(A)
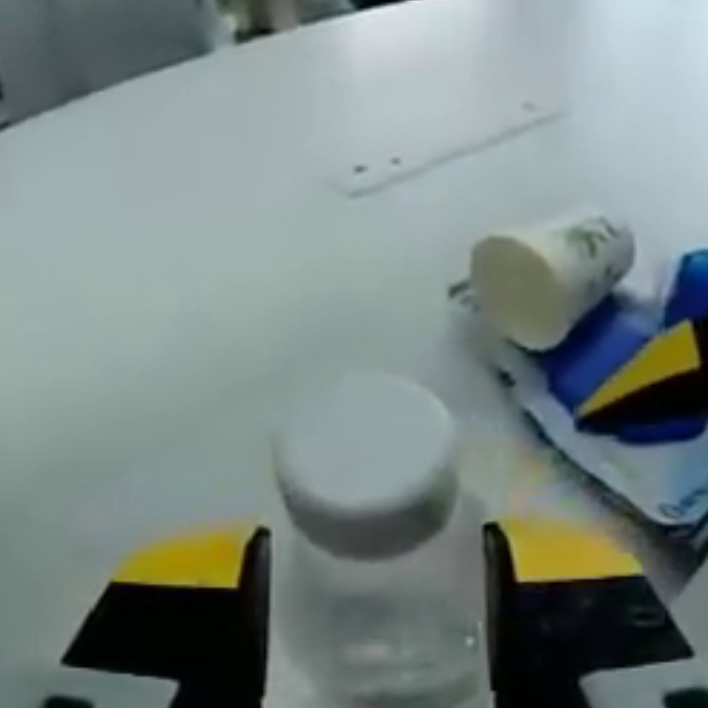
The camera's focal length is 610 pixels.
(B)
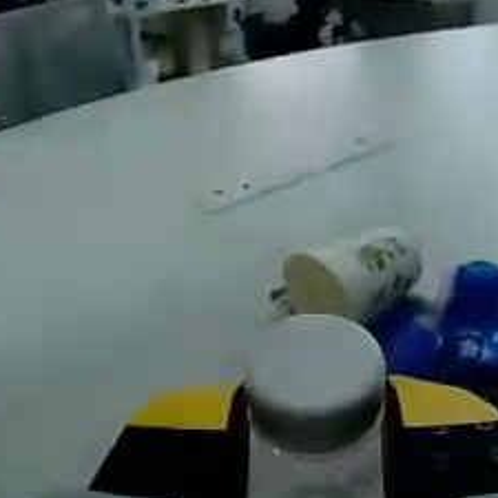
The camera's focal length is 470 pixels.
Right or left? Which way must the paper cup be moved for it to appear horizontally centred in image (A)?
left
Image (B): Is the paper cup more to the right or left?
right
